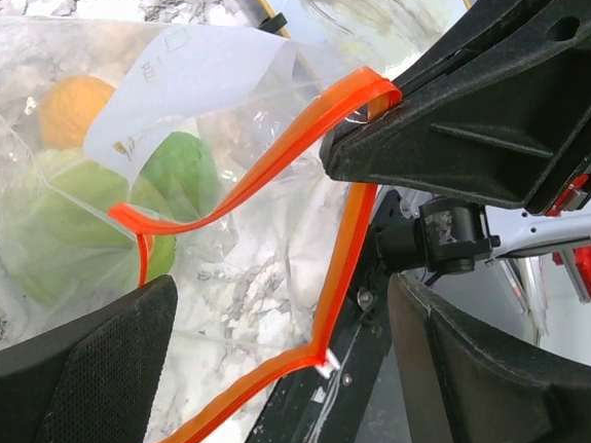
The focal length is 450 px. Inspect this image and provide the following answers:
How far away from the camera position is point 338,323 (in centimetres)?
49.2

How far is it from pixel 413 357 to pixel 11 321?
258 mm

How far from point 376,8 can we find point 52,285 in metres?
0.441

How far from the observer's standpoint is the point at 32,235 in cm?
28.5

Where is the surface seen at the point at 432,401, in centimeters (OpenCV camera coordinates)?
(3.2, 4.2, 10.1)

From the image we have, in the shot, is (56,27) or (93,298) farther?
(56,27)

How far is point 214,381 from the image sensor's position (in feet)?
1.195

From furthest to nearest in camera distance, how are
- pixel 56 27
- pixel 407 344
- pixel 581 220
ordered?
pixel 581 220, pixel 56 27, pixel 407 344

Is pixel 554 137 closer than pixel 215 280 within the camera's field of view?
Yes

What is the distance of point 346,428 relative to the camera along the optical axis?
0.462 m

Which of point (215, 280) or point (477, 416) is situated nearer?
point (477, 416)

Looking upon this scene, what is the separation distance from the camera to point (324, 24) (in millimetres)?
505

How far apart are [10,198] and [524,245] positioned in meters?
0.462

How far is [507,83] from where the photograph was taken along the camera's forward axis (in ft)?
0.471

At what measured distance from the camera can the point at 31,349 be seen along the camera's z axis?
0.084 m

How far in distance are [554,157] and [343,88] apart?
81mm

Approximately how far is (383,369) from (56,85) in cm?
44.4

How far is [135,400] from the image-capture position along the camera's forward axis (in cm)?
11.1

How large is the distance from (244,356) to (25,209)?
209 millimetres

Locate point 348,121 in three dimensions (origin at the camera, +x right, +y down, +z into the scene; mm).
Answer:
(18, -33, 147)

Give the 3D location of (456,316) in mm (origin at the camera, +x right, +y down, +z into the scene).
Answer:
(38, 22, 103)

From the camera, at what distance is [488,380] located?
0.234 ft

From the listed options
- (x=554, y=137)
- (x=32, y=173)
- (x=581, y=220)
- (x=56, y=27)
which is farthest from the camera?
(x=581, y=220)
